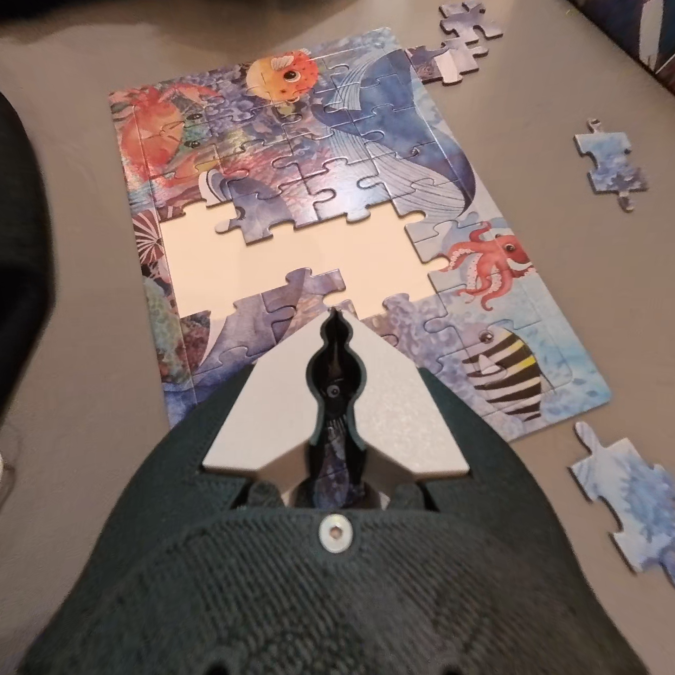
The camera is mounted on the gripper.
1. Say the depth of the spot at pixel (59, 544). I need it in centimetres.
12.8 cm
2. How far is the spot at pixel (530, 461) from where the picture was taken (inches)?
5.4 in
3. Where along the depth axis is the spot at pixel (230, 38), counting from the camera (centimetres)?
22.0 cm
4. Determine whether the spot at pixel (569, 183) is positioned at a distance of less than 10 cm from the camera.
no
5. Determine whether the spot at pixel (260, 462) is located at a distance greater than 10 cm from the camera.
no
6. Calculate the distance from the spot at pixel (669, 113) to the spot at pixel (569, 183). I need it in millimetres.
102 mm
